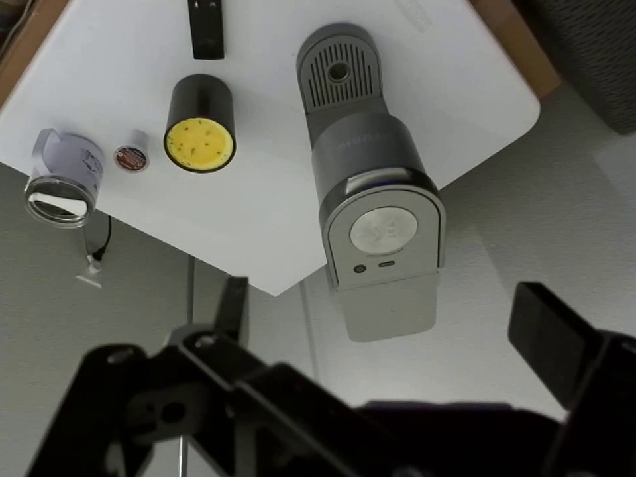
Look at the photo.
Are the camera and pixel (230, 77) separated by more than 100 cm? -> No
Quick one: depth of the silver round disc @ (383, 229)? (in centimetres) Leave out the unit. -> 45
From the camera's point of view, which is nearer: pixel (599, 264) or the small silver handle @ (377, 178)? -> small silver handle @ (377, 178)
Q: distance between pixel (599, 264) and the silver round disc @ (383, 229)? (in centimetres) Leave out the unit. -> 56
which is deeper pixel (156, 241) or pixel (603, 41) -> pixel (156, 241)
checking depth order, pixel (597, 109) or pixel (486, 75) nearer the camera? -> pixel (486, 75)
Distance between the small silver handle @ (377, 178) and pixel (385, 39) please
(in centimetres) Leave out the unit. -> 30
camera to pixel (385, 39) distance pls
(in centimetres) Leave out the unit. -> 63
